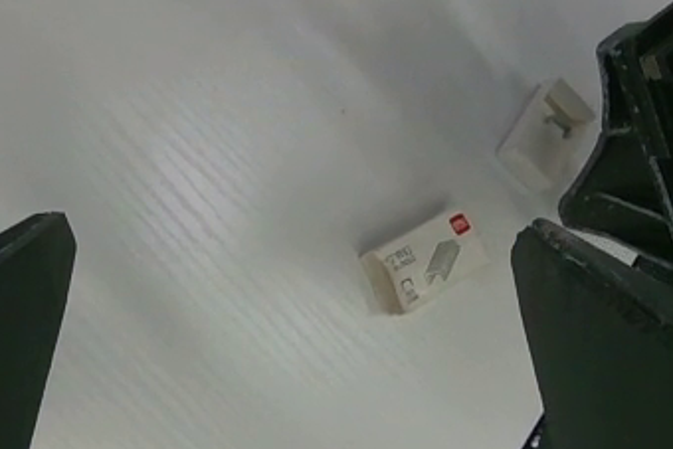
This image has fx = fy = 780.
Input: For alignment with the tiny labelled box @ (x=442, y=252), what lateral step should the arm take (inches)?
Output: Right: 2.7 inches
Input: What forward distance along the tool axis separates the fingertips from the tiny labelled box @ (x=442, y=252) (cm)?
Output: 10.1 centimeters
